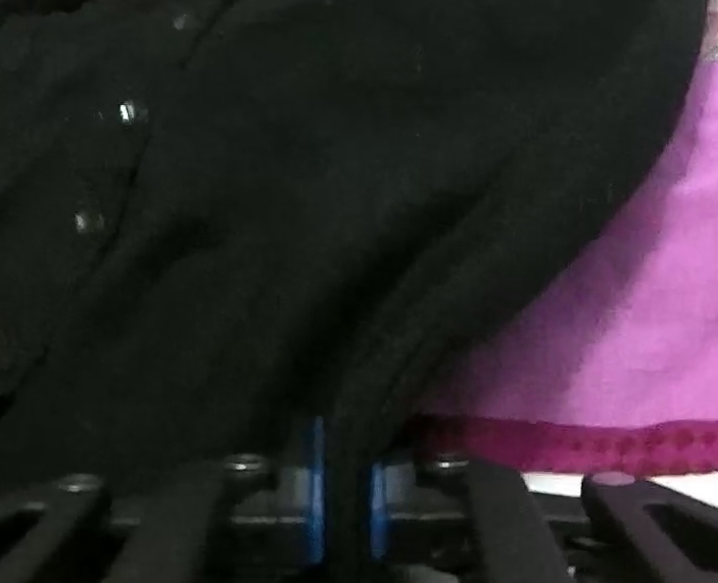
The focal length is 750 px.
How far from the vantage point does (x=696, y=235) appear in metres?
0.162

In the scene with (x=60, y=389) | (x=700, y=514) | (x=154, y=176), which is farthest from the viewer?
(x=154, y=176)

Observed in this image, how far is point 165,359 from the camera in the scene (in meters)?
0.206

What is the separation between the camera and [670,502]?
8.4 cm

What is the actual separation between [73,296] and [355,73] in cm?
12.1

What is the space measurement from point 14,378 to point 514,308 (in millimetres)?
164

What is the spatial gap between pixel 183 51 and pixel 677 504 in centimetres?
27.3

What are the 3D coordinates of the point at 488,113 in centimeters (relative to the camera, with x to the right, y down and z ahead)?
(3.8, -5.1, 21.3)

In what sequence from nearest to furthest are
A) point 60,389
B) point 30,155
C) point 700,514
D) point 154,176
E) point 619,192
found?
point 700,514, point 619,192, point 60,389, point 154,176, point 30,155

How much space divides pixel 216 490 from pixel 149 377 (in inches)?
4.83

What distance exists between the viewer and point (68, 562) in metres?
0.074

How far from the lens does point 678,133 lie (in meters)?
0.180

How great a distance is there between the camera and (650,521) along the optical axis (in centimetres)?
7.9

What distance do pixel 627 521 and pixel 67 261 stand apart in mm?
221

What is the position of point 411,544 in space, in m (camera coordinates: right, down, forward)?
(0.007, 0.033, 0.094)

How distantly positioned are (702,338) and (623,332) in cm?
1.7

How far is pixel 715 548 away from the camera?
0.076m

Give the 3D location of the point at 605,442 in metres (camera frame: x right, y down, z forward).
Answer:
(0.049, 0.031, 0.145)

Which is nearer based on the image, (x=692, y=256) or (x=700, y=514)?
(x=700, y=514)

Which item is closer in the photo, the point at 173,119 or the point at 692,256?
the point at 692,256

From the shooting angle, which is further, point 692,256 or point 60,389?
point 60,389

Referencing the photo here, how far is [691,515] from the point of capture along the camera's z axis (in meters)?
0.081

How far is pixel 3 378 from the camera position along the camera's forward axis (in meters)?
0.226
